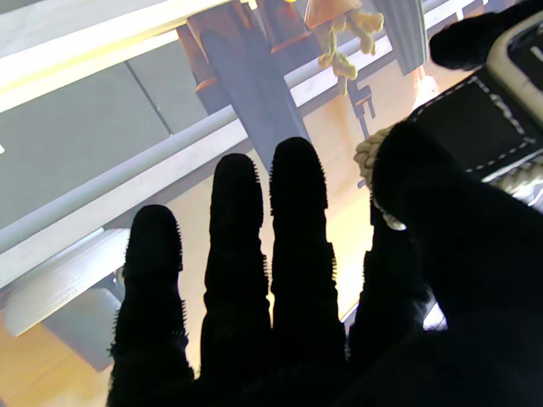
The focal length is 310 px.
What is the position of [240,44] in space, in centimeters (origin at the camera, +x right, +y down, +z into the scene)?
(-3.7, -19.7, 38.6)

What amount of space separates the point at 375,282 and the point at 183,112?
31.4cm

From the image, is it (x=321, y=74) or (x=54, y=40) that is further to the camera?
(x=321, y=74)

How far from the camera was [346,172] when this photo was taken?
0.50 m

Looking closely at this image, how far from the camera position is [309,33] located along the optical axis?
0.43m

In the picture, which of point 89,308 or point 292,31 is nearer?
point 89,308

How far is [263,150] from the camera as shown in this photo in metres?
0.42

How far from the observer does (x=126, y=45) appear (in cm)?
32.6

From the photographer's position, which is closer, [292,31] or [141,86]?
[141,86]

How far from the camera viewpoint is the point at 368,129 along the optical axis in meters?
0.51

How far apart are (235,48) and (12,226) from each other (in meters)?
0.30

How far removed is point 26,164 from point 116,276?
0.14 m

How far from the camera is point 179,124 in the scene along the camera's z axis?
36.1 cm

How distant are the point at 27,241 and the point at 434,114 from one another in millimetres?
357

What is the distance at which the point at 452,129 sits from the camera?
102 mm

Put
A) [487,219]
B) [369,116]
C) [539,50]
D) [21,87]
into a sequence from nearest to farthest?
[487,219] → [539,50] → [21,87] → [369,116]

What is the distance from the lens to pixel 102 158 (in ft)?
1.08

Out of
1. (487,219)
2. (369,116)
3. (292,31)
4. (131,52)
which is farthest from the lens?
(369,116)

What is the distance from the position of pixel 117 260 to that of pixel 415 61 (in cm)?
57.9

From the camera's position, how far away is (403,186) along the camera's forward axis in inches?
3.01

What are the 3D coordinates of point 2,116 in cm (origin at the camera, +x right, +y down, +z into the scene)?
(-23.9, -7.8, 28.8)

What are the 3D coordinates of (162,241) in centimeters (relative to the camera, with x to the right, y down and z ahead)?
(-4.2, 1.5, 12.3)
